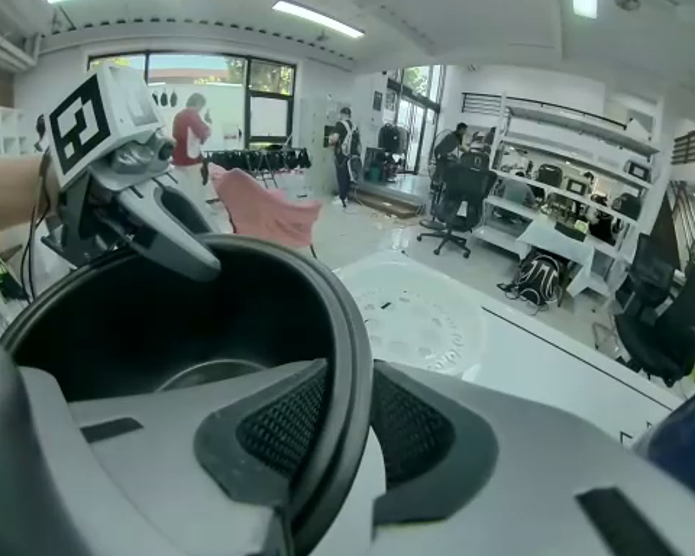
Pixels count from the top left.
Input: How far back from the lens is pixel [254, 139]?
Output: 3.38 m.
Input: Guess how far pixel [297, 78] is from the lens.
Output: 3.05 m.
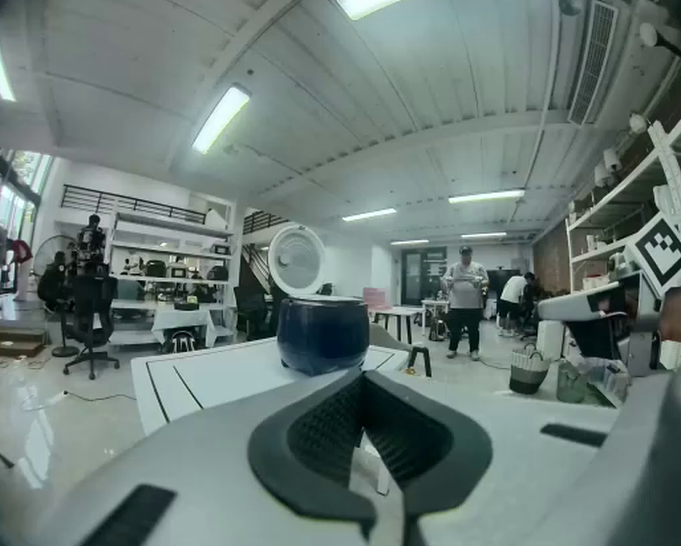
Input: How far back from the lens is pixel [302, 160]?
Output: 2.92 m.
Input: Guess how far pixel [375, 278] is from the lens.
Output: 5.41 m.
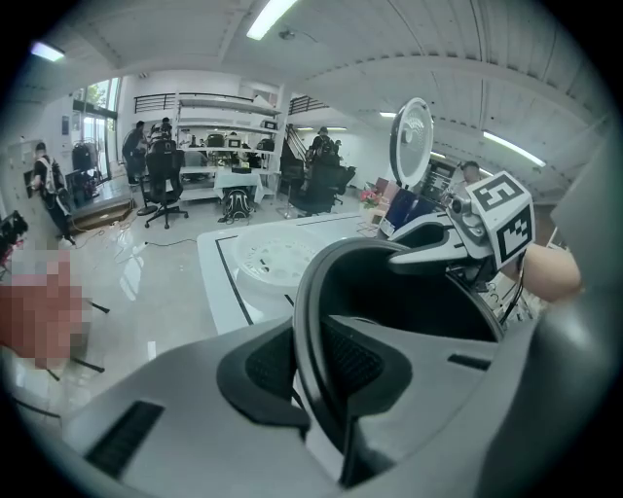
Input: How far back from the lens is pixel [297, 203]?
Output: 1.95 m.
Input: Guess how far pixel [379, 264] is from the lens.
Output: 0.18 m.
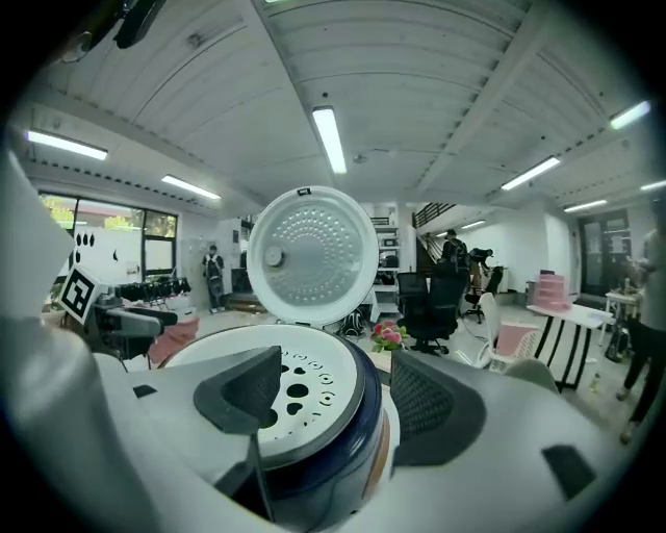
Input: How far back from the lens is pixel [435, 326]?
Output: 1.48 m.
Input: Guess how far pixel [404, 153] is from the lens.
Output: 2.11 m.
